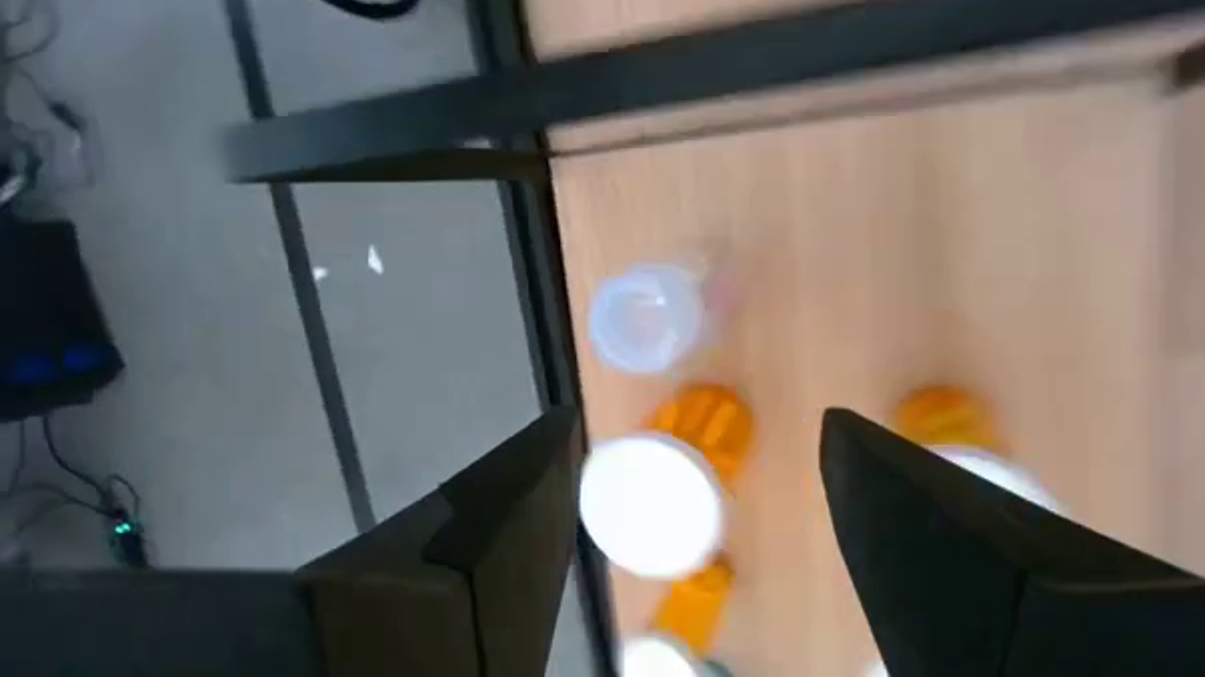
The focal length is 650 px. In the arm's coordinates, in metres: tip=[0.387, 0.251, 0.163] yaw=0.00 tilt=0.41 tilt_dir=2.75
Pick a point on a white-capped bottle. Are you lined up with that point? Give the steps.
White-capped bottle: at (651, 501)
Spot straight below the gripper: (810, 313)
Offset right in the image ≈ -0.034 m
Offset up in the image ≈ -0.046 m
Image right, in the arm's axes = (cos(yaw), sin(yaw)) = (cos(0.00), sin(0.00)) = (1.000, 0.000)
Image up, in the arm's axes = (-sin(yaw), cos(yaw)) = (0.000, 1.000)
Move = offset right × image right + offset up × image up = -0.034 × (1.000, 0.000) + (-0.046) × (0.000, 1.000) = (-0.034, -0.046) m
Target = tip + move = (0.387, 0.251) + (-0.034, -0.046) = (0.353, 0.205) m
Distance to move = √((-0.034)² + (-0.046)²) = 0.057 m
Lined up (within 0.02 m)? 0.057 ≥ 0.02, so no
